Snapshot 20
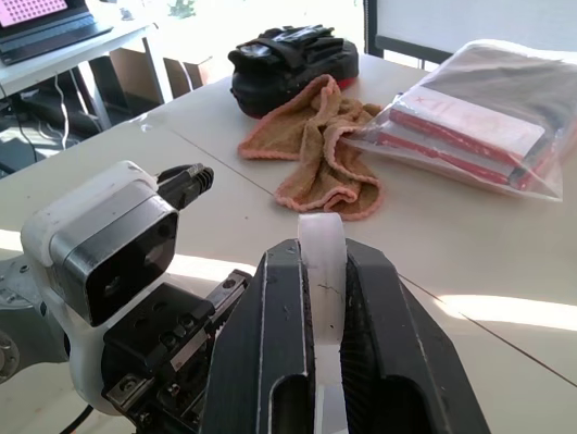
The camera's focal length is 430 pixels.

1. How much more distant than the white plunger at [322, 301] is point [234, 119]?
Estimated 60.9 cm.
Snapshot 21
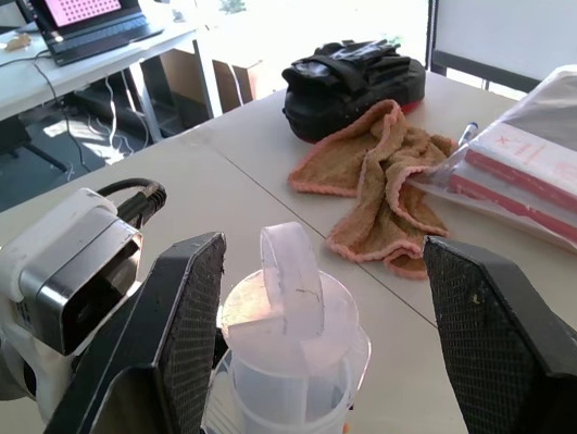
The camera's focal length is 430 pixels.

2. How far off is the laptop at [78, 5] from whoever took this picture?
142.3 cm from the camera.
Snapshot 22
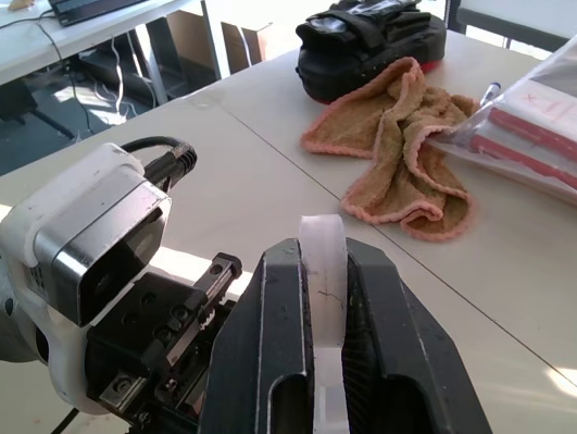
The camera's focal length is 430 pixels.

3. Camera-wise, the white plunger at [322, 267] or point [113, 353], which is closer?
The white plunger at [322, 267] is nearer.
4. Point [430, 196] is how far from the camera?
42.7 cm, roughly.
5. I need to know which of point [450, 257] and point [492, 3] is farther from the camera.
I think point [492, 3].
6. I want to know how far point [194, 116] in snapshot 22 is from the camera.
Close to 63.8 cm.
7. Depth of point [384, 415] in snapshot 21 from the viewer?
About 31.5 cm from the camera.
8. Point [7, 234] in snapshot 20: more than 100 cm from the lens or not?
No
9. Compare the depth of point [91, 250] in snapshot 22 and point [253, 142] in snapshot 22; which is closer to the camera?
Point [91, 250] in snapshot 22 is closest.
